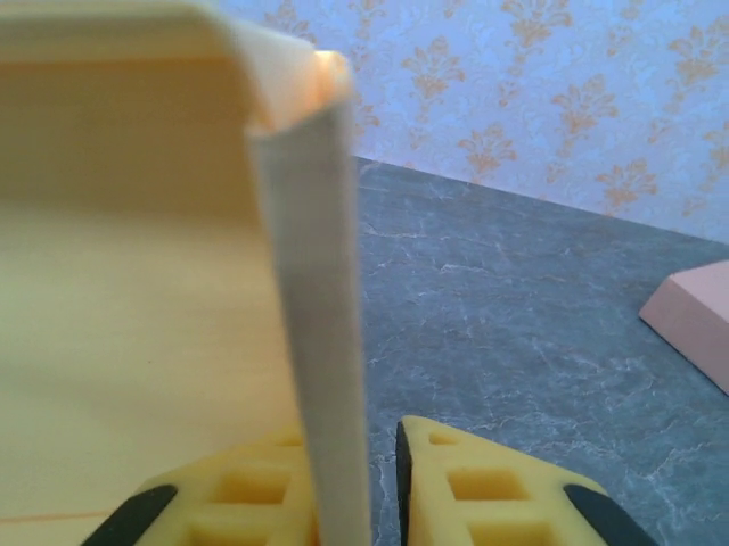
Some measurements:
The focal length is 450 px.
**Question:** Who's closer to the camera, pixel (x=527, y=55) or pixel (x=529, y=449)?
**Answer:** pixel (x=529, y=449)

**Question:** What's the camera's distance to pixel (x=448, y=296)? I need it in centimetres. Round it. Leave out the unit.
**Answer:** 32

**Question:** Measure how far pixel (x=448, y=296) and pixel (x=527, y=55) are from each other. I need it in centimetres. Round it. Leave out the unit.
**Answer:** 24

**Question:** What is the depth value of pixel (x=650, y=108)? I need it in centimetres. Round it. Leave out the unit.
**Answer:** 40

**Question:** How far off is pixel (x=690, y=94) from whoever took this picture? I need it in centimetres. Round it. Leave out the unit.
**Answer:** 39

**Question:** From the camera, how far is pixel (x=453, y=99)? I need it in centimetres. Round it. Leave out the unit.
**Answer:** 42

